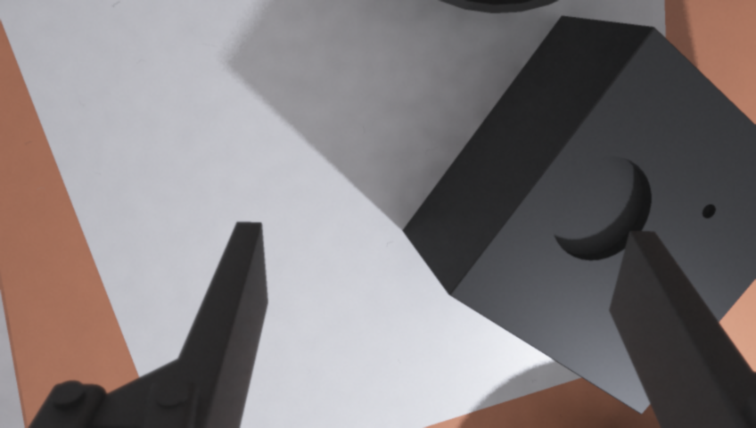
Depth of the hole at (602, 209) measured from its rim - 0.006 meters
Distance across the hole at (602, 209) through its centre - 0.040 meters
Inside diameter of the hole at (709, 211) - 0.006 meters
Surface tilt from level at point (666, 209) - 0 deg
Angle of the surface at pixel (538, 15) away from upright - 90 deg
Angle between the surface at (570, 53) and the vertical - 0 deg
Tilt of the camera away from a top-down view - 23 deg
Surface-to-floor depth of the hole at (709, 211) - 0.003 meters
